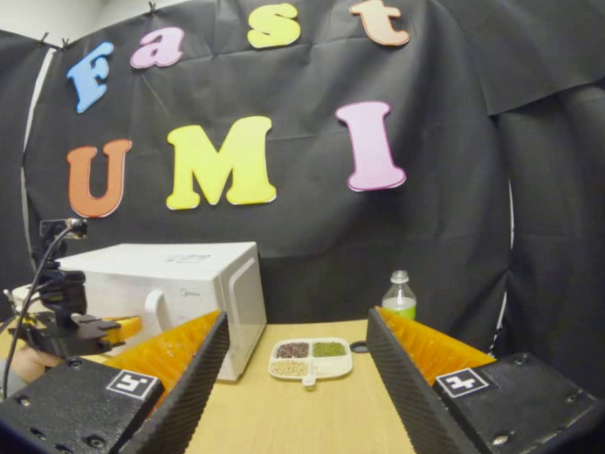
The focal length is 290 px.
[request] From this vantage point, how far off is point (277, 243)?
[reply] around 79.5 centimetres
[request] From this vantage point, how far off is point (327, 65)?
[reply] around 74.2 centimetres
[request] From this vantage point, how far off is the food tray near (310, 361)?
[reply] around 50.2 centimetres
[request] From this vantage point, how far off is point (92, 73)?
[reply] around 73.0 centimetres
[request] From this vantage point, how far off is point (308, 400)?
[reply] around 39.1 centimetres
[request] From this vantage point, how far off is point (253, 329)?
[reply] around 57.8 centimetres
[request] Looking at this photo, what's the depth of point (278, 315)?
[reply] around 81.2 centimetres
